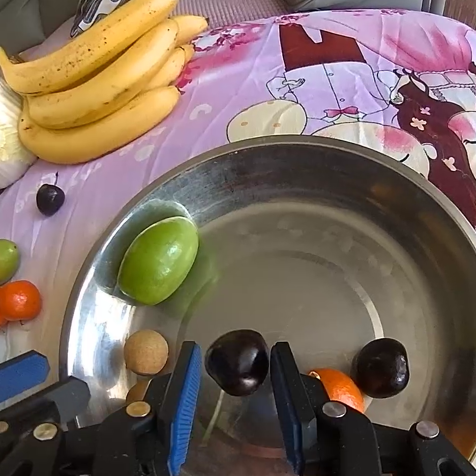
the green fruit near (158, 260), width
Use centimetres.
Close to 3.7 cm.
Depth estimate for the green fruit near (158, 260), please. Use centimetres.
Looks like 16.5 cm.
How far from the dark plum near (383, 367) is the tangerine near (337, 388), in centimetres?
Somewhere around 2.4 cm.
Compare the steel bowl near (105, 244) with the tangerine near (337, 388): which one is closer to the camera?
Pretty sure it's the tangerine.
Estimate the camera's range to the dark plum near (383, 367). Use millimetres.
Somewhere near 123 mm.
